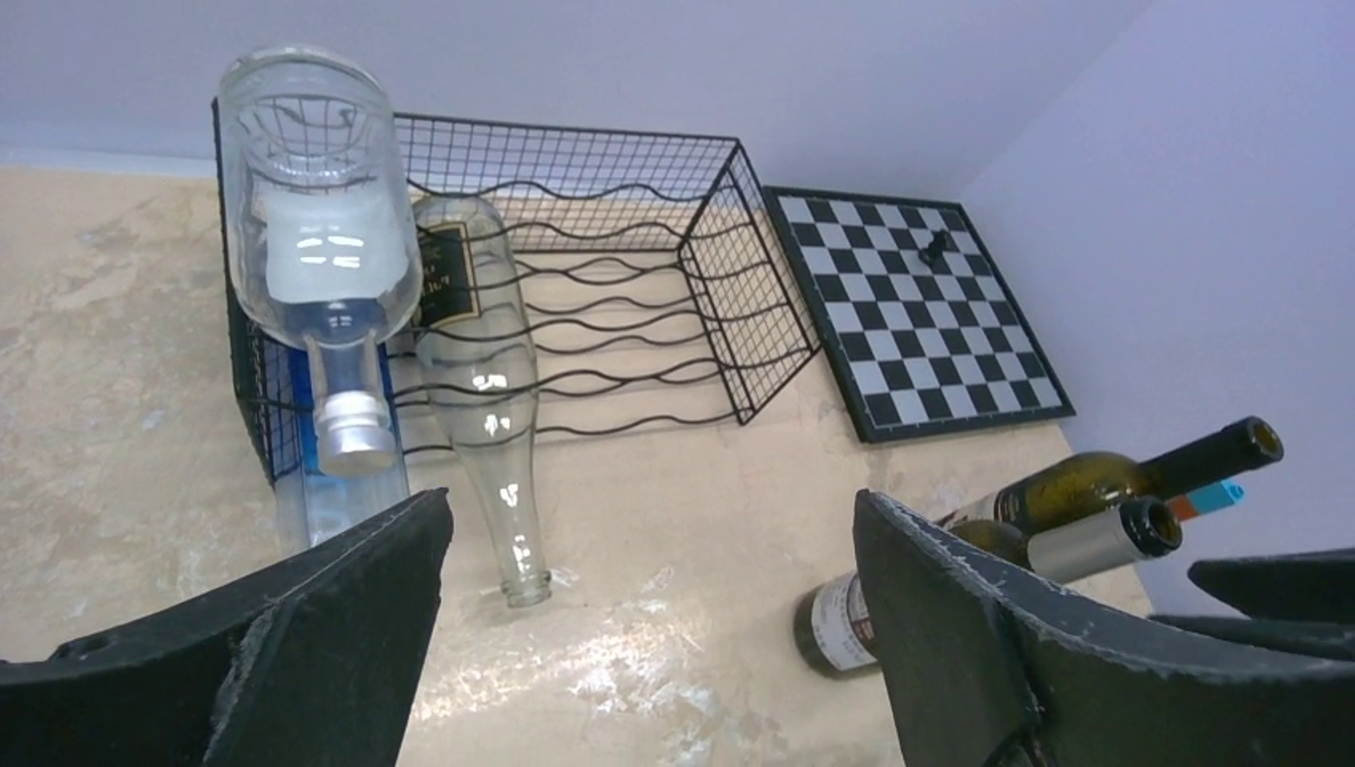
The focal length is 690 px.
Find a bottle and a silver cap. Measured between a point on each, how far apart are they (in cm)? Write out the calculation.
Bottle: at (1132, 534), depth ≈ 32.4 cm
Silver cap: at (355, 440), depth ≈ 31.5 cm
Gap in the image plane ≈ 36.8 cm
Depth gap = 32.4 - 31.5 = 0.9 cm
Total distance = √(gap in the image plane² + depth gap²) = √(36.8² + 0.9²) = 36.8 cm
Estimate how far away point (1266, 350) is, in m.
0.64
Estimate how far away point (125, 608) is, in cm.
38.9
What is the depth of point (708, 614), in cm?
52.5
